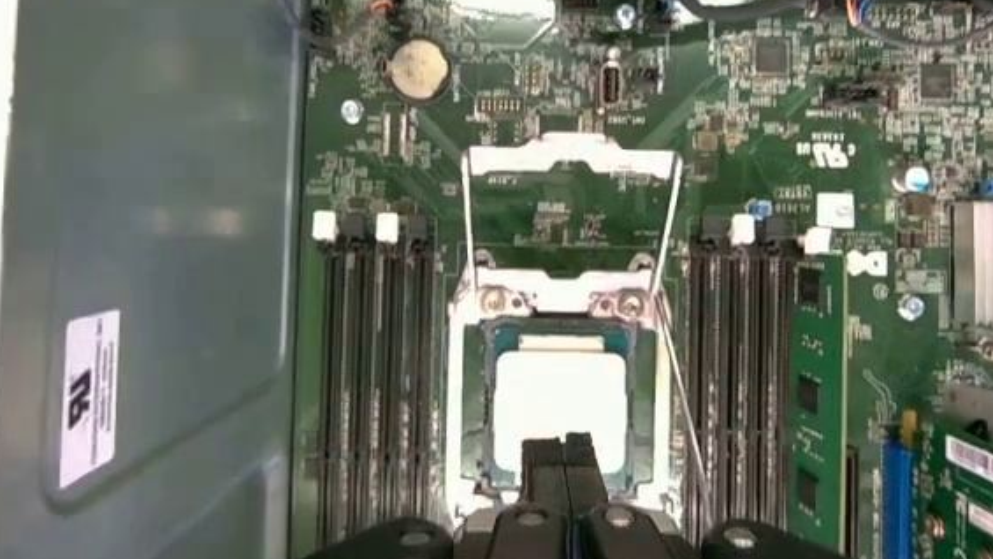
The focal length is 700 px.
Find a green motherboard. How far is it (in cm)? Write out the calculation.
Position in the image: (552, 181)
Endpoints: (299, 280), (983, 300)
Apparent size = √((983 − 299)² + (300 − 280)²) = 684 px
Actual size ≈ 22.7 cm
Depth = focal length × actual size / apparent size = 700 × 22.7 / 684 = 23.2 cm
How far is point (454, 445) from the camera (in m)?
0.23
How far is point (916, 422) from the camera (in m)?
0.23
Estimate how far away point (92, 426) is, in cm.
13.1
